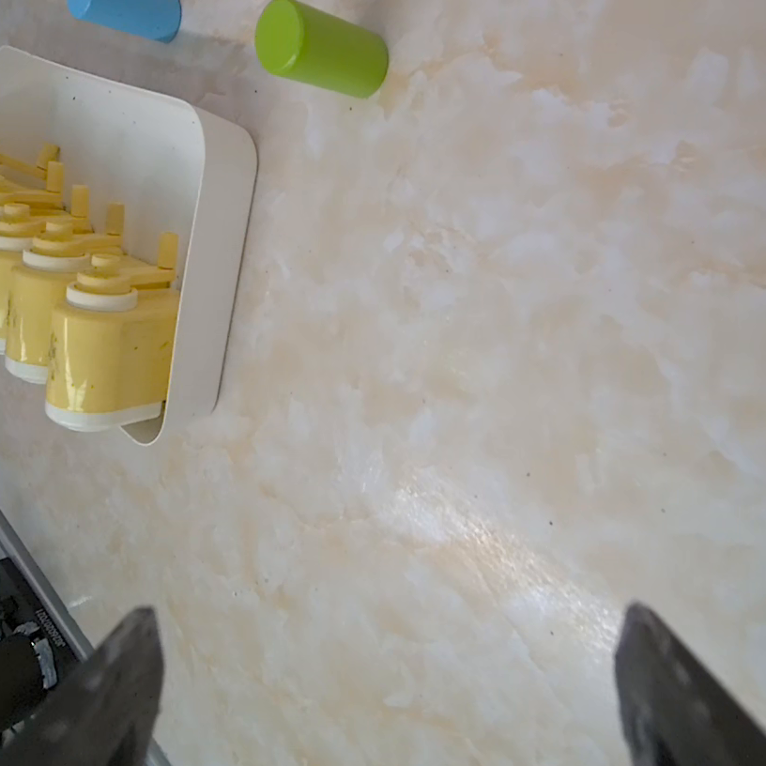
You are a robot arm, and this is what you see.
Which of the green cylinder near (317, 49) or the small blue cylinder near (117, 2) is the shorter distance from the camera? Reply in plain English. Of the green cylinder near (317, 49) and the small blue cylinder near (117, 2), the shallower in depth is the green cylinder.
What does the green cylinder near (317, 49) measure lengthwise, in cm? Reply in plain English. At full length, the green cylinder near (317, 49) measures close to 6.0 cm.
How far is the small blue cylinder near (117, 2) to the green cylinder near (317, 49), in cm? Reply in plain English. In the real scene, the small blue cylinder near (117, 2) and the green cylinder near (317, 49) are separated by 17.1 cm, point to point.
